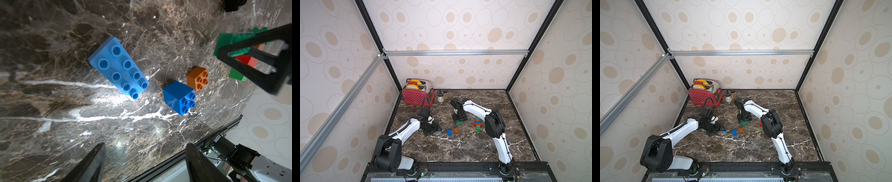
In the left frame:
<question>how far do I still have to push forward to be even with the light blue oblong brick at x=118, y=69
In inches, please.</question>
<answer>Around 1.6 inches.</answer>
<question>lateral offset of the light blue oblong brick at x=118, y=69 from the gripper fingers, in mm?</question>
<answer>27 millimeters left.</answer>
